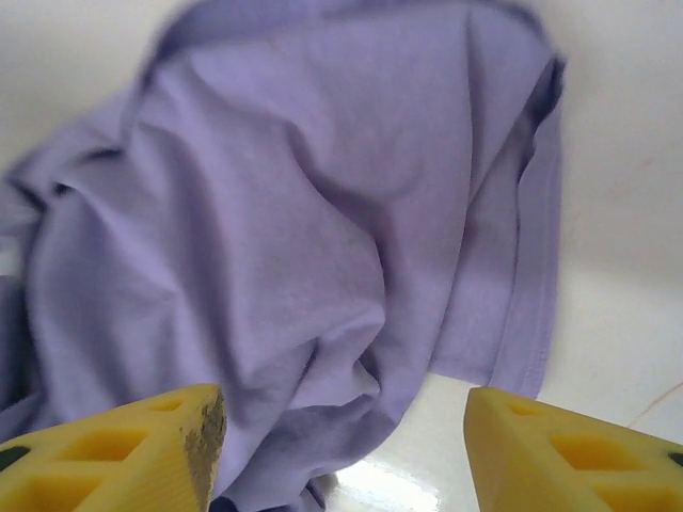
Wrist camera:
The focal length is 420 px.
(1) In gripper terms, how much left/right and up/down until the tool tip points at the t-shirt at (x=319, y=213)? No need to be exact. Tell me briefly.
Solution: Slide 0.01 metres to the left and 0.01 metres up.
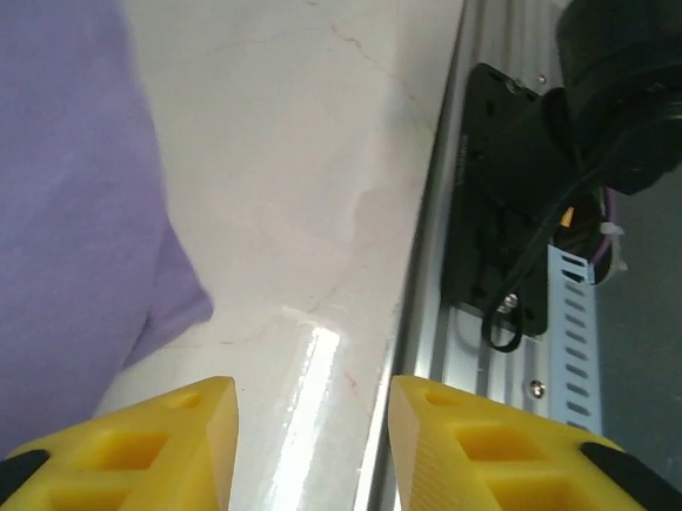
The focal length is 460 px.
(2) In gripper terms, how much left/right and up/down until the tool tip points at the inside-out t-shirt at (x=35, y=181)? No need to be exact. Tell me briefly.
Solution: Slide 0.12 metres to the left and 0.00 metres up.
